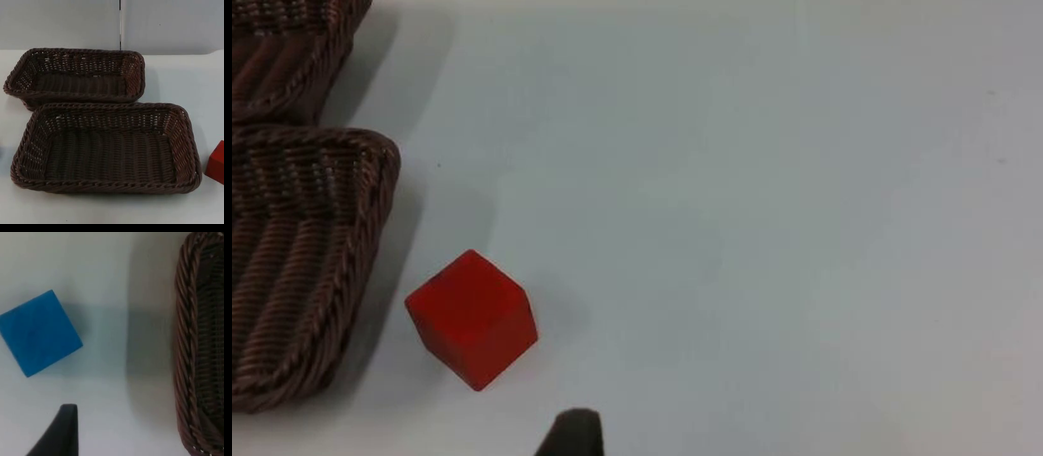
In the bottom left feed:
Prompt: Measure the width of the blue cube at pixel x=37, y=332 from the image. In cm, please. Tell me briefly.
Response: To grasp the blue cube at pixel x=37, y=332, the gripper must open about 4.9 cm.

